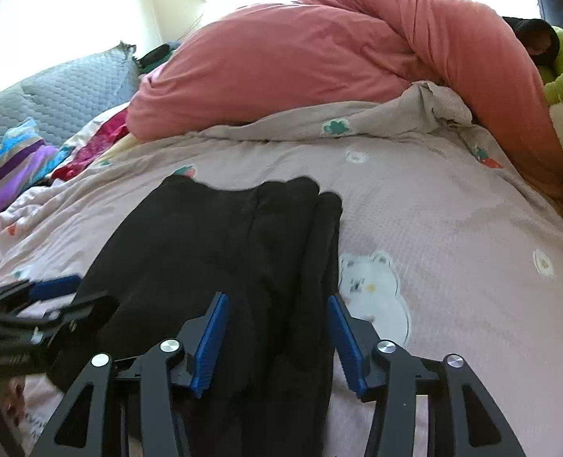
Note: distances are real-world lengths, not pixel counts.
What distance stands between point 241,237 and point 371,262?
105mm

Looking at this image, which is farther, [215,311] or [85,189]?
[85,189]

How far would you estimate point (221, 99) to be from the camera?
0.396 metres

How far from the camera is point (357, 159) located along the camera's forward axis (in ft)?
1.042

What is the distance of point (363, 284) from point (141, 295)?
16.0 centimetres

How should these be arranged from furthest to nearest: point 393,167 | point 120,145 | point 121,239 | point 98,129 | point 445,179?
point 98,129
point 120,145
point 393,167
point 445,179
point 121,239

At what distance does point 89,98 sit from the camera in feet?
3.158

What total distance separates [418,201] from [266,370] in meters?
0.219

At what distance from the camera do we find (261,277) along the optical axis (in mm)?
142

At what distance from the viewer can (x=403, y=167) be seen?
285 mm

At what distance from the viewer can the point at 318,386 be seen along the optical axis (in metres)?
0.110

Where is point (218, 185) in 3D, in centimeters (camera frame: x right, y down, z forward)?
(-8.6, -6.0, 32.6)

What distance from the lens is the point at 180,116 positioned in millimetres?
449

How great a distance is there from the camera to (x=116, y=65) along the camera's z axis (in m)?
1.150

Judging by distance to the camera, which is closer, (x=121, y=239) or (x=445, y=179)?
(x=121, y=239)

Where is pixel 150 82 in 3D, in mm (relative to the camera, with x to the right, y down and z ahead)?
(-326, -374, 472)

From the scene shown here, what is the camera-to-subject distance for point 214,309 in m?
0.100

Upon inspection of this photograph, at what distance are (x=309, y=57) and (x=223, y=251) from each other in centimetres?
34.7

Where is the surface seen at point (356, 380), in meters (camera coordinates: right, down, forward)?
(0.025, 0.050, 0.067)

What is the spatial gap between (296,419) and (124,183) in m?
0.486

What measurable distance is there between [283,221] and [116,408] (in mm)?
146

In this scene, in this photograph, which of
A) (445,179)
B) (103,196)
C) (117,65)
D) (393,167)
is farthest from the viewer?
(117,65)

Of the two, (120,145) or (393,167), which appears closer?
(393,167)
